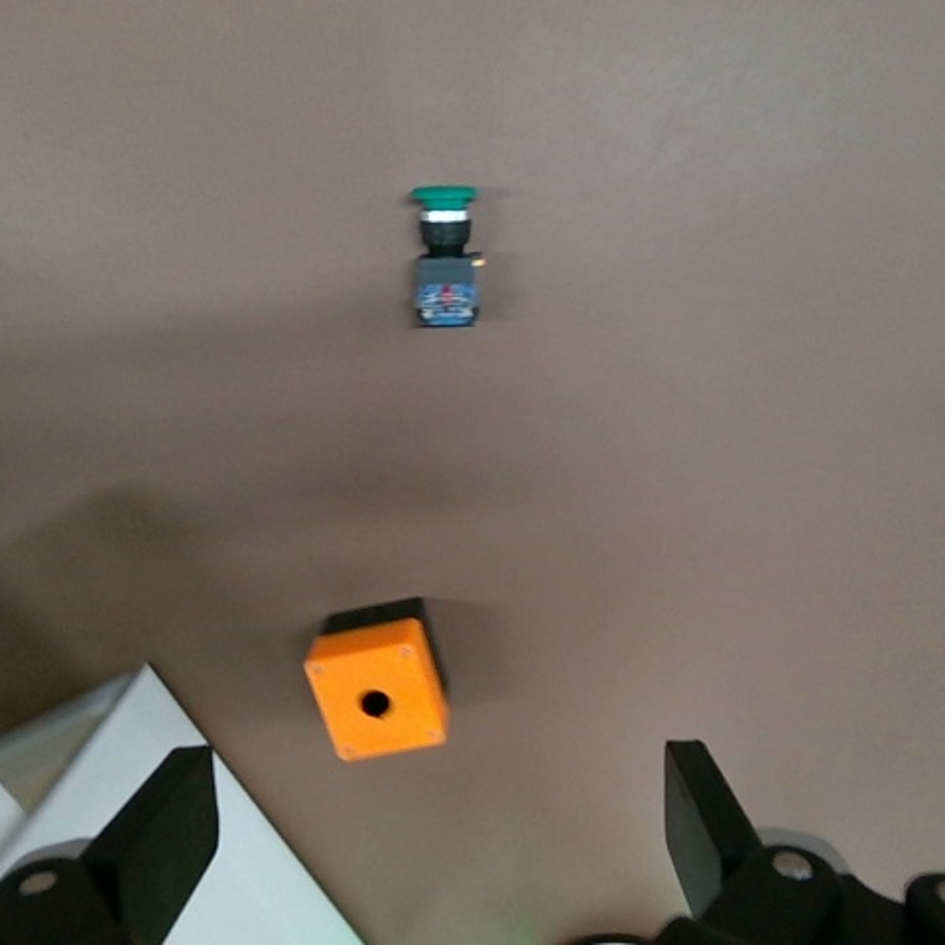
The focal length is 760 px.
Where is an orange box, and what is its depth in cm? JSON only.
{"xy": [375, 678], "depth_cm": 48.8}
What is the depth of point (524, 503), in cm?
51.2
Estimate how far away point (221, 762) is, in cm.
58.2
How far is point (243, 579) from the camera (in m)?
0.535
